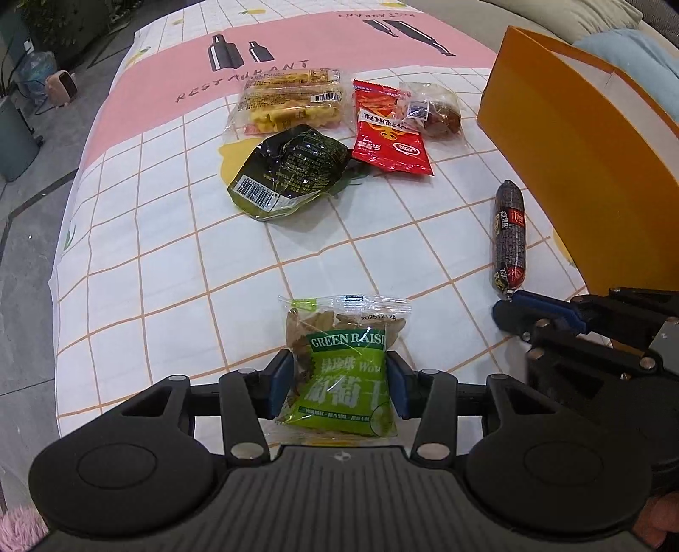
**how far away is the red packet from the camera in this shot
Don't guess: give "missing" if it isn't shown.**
23 centimeters.

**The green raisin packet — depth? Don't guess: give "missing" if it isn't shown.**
14 centimeters.

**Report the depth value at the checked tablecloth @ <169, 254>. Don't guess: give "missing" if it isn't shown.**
19 centimeters.

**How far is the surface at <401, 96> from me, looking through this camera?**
23 centimeters.

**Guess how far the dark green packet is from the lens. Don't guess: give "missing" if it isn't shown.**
20 centimeters.

